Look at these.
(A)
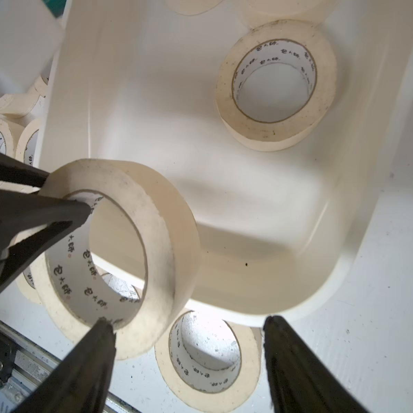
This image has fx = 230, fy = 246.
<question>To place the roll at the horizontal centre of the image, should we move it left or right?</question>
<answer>left</answer>
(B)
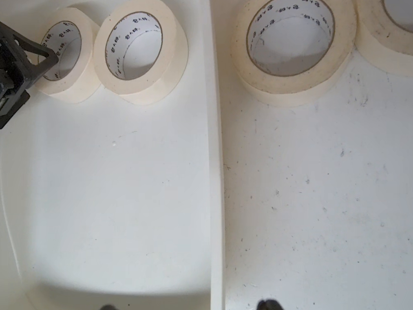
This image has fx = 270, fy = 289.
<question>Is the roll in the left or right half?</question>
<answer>left</answer>
